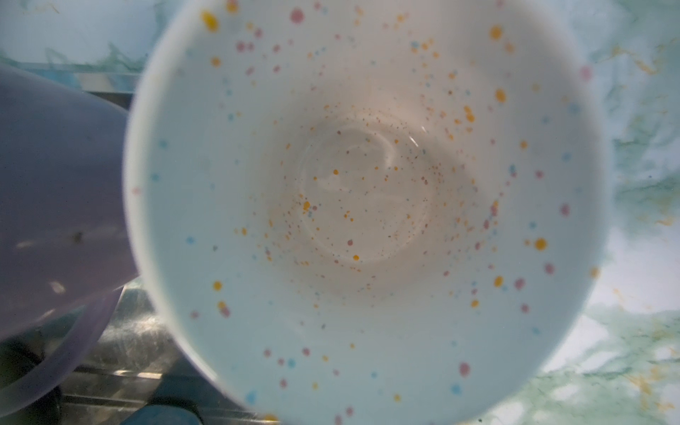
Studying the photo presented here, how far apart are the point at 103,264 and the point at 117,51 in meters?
0.12

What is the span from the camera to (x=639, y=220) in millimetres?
134

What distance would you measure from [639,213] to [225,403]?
274 mm

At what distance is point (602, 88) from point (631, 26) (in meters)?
0.03

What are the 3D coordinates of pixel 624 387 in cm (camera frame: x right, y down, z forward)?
(16.1, 10.4, 14.4)

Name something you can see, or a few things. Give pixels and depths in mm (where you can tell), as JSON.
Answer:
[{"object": "lavender mug", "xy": [55, 184]}, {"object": "cream-white mug", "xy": [367, 202], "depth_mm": 129}]

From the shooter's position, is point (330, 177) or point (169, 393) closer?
point (330, 177)

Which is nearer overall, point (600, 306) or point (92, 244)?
point (92, 244)

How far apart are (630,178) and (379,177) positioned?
141mm

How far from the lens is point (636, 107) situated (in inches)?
5.06

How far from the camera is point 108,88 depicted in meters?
0.13

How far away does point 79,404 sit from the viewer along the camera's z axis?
15.9cm

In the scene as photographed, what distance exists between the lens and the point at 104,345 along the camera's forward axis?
0.506 ft

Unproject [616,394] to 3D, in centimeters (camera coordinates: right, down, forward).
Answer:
(15.7, 10.8, 14.4)

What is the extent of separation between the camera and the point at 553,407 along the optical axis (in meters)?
0.15

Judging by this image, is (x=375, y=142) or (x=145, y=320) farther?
(x=145, y=320)

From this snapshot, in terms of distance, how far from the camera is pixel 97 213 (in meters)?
0.08

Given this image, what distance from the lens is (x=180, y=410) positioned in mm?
153
